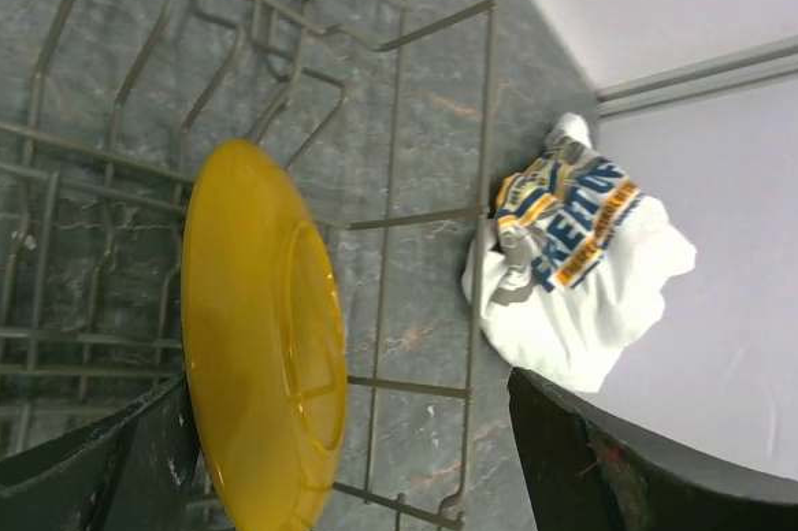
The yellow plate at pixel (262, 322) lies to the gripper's left.
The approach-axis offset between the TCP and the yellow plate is 9 millimeters.
